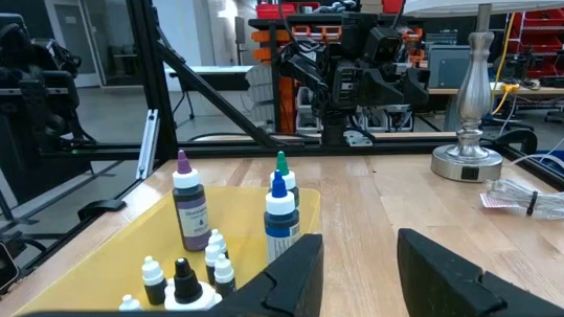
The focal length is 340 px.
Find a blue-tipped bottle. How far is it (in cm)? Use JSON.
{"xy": [280, 217], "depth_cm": 27.9}
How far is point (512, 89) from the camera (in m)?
2.13
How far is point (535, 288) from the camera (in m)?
0.34
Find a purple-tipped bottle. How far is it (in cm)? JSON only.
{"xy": [187, 191], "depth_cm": 37.3}
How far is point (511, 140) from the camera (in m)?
0.73
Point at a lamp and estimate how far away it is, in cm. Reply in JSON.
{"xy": [467, 162], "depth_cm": 59.1}
